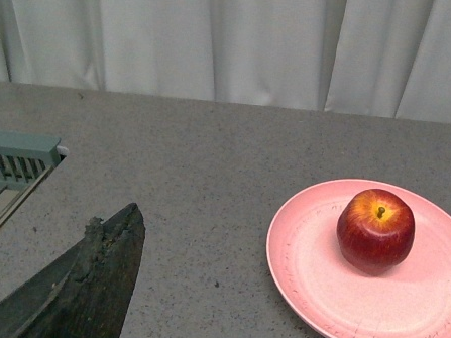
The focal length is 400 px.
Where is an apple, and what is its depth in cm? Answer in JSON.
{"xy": [376, 220], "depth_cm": 39.8}
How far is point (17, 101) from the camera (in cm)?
71.9
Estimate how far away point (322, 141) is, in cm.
64.6
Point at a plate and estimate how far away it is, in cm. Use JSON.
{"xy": [422, 309], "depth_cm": 39.5}
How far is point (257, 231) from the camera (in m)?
0.477
